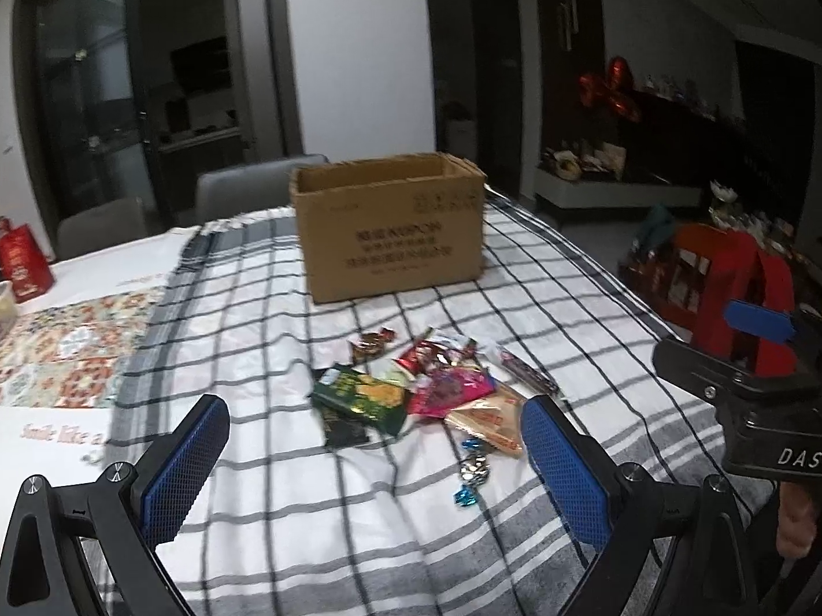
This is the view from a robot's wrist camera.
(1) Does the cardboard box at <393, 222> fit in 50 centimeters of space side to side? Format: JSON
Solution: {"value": true}
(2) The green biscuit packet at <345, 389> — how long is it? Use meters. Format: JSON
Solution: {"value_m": 0.085}
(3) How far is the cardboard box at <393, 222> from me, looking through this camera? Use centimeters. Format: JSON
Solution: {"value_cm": 40.9}
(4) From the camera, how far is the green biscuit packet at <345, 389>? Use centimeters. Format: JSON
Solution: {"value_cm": 30.8}
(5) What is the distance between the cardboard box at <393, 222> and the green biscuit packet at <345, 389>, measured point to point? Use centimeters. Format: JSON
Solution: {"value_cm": 20.2}
